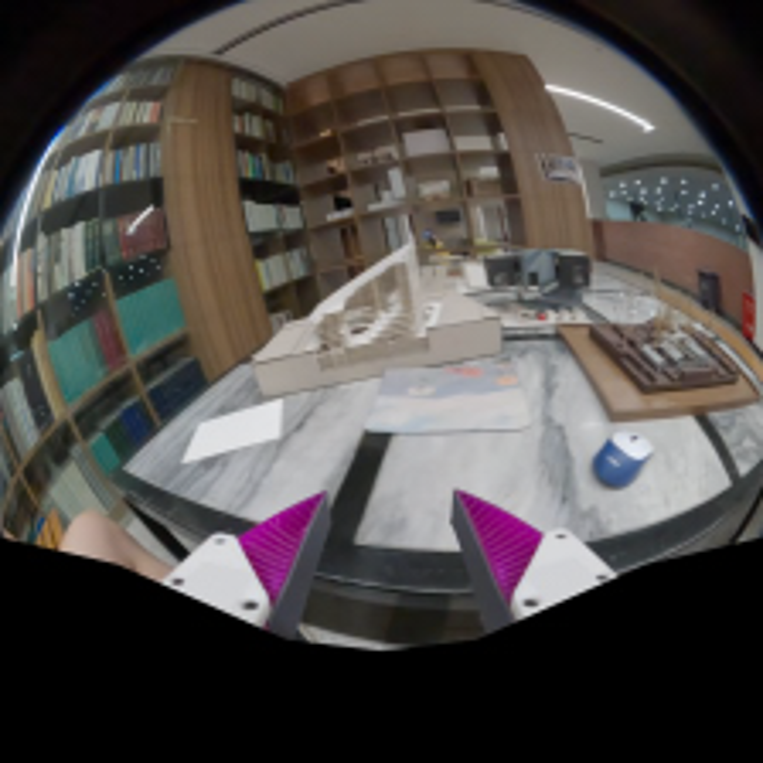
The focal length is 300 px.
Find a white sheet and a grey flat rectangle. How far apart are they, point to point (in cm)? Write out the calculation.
White sheet: at (250, 430), depth ≈ 51.5 cm
Grey flat rectangle: at (444, 410), depth ≈ 47.2 cm
Offset in the image plane ≈ 35.0 cm
Depth offset = 51.5 - 47.2 = 4.3 cm
Total distance = √(offset in the image plane² + depth offset²) = √(35.0² + 4.3²) = 35.3 cm
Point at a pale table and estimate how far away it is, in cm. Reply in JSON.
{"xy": [393, 478], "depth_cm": 35.9}
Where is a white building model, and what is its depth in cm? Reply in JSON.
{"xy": [383, 325], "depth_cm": 61.0}
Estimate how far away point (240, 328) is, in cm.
181.1
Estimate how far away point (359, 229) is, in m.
2.593
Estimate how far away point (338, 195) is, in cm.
336.3
